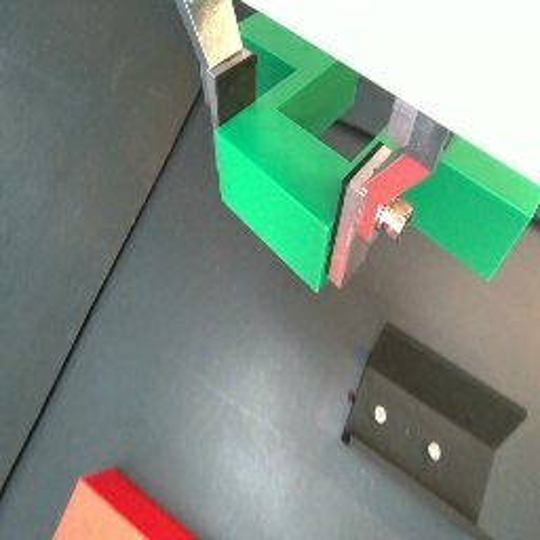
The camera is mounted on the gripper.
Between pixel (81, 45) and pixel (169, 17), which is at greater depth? Pixel (169, 17)
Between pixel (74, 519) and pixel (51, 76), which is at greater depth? Pixel (51, 76)
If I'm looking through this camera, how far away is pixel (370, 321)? 32.6 cm
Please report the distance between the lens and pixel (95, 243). 34.5 cm
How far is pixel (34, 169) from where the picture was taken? 30.5 cm
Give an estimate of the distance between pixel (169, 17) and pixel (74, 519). 37.8 cm
